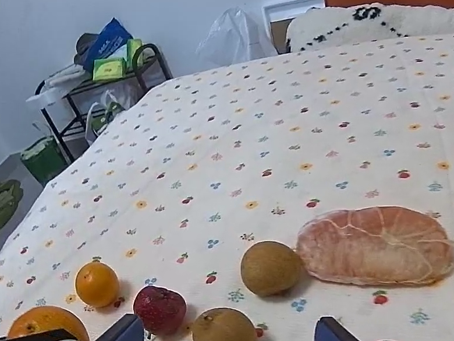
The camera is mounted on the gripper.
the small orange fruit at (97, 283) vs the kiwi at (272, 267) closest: the kiwi
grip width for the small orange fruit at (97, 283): 2.6 cm
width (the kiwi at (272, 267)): 2.9 cm
